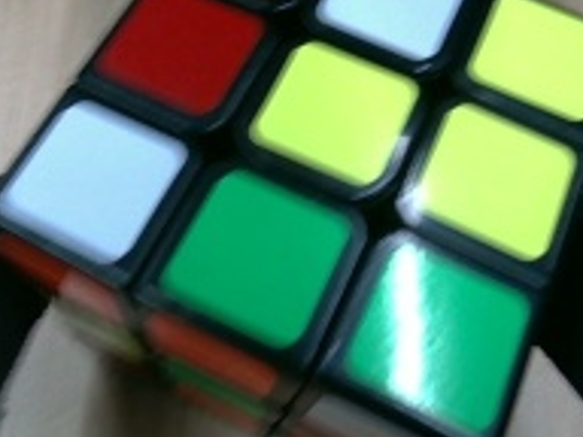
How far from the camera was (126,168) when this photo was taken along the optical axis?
0.06 m

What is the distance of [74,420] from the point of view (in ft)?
0.36

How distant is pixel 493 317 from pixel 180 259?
0.096ft

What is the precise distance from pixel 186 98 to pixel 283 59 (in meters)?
0.01

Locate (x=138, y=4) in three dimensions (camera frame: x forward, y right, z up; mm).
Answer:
(70, -17, 23)

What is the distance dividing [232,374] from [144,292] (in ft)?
0.05

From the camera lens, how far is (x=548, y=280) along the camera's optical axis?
64 millimetres

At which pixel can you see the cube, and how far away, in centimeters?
[305, 122], 6.6 centimeters

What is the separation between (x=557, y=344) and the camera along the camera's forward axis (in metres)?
0.08

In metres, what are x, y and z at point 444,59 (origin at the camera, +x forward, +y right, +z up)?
(0.072, 0.016, 0.017)

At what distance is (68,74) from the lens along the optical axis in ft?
0.45

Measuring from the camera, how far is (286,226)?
6.2 cm

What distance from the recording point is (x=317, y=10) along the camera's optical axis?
0.07 meters

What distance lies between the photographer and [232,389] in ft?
0.25

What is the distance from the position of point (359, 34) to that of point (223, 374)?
3.9 centimetres
